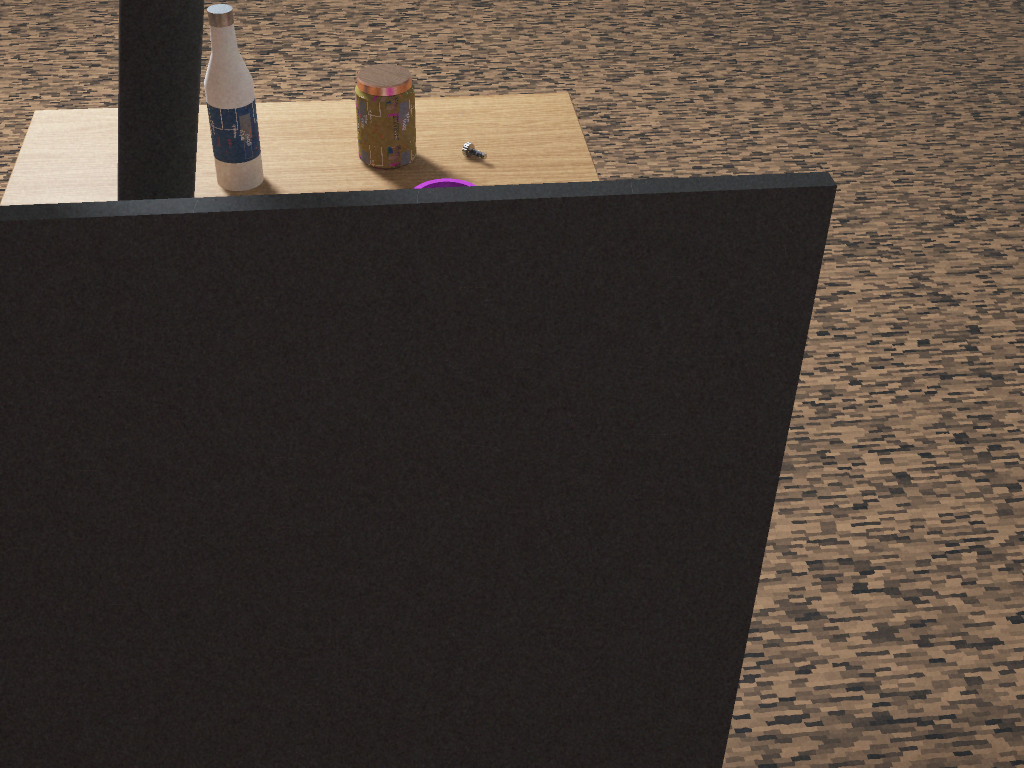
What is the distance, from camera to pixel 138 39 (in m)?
1.07

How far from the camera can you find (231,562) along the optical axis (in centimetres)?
104.4

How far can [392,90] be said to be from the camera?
1.66 m

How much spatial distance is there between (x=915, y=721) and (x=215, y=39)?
1488 millimetres

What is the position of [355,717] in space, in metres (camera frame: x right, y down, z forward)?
(-0.142, 0.304, 1.181)

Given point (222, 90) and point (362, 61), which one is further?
point (362, 61)

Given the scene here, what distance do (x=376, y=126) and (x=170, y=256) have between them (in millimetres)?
855

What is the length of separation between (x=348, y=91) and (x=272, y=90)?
22.6 cm

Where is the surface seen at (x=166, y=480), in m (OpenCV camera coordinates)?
(-0.262, 0.073, 0.983)

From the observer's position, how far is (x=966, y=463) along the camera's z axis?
259.5 centimetres

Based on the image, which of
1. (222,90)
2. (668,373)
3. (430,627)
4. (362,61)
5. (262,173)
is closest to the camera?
(668,373)

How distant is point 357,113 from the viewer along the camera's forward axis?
1.70 metres

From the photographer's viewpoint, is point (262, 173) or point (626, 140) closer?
point (262, 173)

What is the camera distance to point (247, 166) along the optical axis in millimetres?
1657

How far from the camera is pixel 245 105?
63.37 inches

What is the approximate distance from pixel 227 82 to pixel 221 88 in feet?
0.04

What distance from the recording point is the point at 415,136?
1727mm
